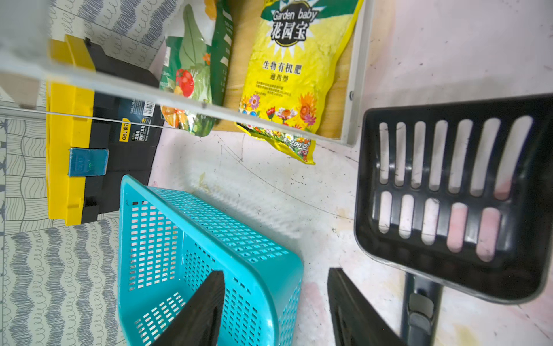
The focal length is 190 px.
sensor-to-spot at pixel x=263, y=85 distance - 0.189 meters
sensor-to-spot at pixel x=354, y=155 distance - 0.192 meters
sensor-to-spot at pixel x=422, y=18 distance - 0.158 meters
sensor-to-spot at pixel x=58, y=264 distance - 0.549 meters
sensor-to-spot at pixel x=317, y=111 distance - 0.164 meters
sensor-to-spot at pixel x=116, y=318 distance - 0.610 meters
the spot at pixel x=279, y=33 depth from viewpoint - 0.176 meters
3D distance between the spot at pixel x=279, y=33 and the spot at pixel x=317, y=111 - 0.077 meters
